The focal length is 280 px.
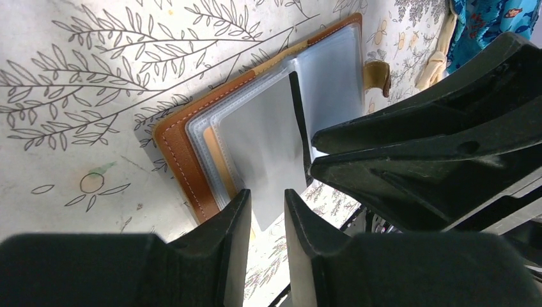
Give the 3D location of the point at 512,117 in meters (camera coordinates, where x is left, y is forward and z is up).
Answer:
(-0.104, 0.117, 0.017)

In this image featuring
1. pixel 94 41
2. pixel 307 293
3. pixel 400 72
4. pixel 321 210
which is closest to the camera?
pixel 307 293

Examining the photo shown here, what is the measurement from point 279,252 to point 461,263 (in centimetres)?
19.9

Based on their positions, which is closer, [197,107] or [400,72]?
[197,107]

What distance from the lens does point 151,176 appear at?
0.12m

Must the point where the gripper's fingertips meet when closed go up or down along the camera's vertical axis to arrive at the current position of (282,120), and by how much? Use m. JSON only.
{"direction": "up", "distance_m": 0.039}

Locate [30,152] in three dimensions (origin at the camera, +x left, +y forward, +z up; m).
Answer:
(0.079, 0.089, 0.001)

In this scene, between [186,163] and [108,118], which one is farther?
[186,163]

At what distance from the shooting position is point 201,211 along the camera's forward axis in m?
0.14

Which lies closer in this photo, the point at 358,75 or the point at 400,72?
the point at 358,75

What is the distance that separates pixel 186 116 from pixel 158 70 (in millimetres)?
21

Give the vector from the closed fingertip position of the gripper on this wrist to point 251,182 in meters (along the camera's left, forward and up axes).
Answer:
(0.010, 0.007, 0.004)

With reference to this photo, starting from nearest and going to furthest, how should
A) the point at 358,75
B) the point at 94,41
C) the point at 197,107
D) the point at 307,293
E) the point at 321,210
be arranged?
the point at 307,293 → the point at 94,41 → the point at 197,107 → the point at 358,75 → the point at 321,210

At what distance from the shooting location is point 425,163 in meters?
0.14

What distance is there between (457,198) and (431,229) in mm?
24

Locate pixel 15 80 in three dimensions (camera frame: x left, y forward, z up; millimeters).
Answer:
(76, 81, 22)

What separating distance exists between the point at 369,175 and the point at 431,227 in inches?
1.84

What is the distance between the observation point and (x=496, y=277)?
3.0 cm

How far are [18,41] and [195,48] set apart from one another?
57 millimetres

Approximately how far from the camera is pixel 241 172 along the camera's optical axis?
148 mm

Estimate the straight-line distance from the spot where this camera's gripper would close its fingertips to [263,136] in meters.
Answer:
0.03

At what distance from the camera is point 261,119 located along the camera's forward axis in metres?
0.15

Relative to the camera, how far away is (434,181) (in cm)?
14.7

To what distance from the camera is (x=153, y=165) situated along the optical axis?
0.12 metres

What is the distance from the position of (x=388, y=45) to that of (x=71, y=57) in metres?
0.23

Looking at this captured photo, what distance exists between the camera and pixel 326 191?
0.24 metres

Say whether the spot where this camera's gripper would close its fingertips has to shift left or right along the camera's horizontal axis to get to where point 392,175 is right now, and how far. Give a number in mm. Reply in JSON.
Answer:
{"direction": "right", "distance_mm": 68}
